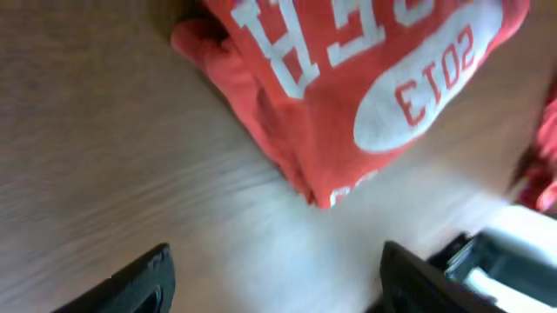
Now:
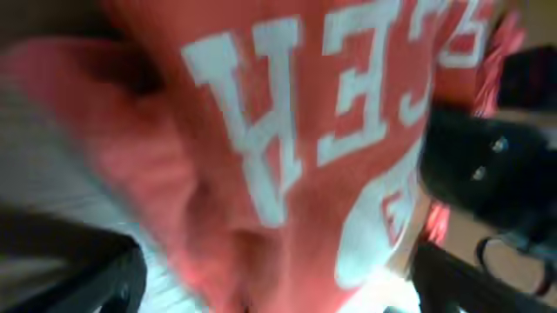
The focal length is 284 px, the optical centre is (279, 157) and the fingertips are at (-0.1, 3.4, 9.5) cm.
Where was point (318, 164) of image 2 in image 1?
[331, 64]
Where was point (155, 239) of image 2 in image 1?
[241, 123]
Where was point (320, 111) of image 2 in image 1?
[324, 28]
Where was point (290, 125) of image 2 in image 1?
[303, 41]
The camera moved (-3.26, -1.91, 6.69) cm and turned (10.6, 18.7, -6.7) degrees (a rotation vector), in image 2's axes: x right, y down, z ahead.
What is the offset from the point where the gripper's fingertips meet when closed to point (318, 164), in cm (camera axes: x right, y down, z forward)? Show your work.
Same point in image 1: (331, 64)
Lens distortion: small
With the camera's turn undone = (331, 64) rotated by (-10.6, -18.7, 6.7) degrees = (244, 121)
Disparity in x = 244 - 318 = -74 px
Pixels from centre = 244 - 279 = -35 px
Depth = (focal length × move right - pixels from centre × move ahead) / disparity = (284 × (-3.26) - (-35) × 6.69) / (-74) = (-925.84 - (-234.15)) / (-74) = -691.69 / (-74) = 9.3 cm
Right of the camera = (x - centre x) × depth / focal length = (318 - 279) × 9.3 / 284 = 1.3 cm
Down from the camera = (y - centre y) × depth / focal length = (164 - 157) × 9.3 / 284 = 0.2 cm
From the fingertips = (right, down, depth) - fingertips = (1.3, 0.2, 9.3) - (-0.1, 3.4, 9.5) = (1.4, -3.2, -0.2) cm
Between the fingers? no
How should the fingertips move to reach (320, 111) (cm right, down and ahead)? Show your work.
Same point in image 1: (324, 28)
Lens distortion: small
With the camera's turn undone = (324, 28) rotated by (-10.6, -18.7, 6.7) degrees = (241, 88)
Disparity in x = 241 - 320 = -79 px
Pixels from centre = 241 - 279 = -38 px
Depth = (focal length × move right - pixels from centre × move ahead) / disparity = (284 × (-3.26) - (-38) × 6.69) / (-79) = (-925.84 - (-254.22)) / (-79) = -671.62 / (-79) = 8.5 cm
Right of the camera = (x - centre x) × depth / focal length = (320 - 279) × 8.5 / 284 = 1.2 cm
Down from the camera = (y - centre y) × depth / focal length = (111 - 157) × 8.5 / 284 = -1.4 cm
From the fingertips = (right, down, depth) - fingertips = (1.2, -1.4, 8.5) - (-0.1, 3.4, 9.5) = (1.3, -4.8, -1.0) cm
Between the fingers? no
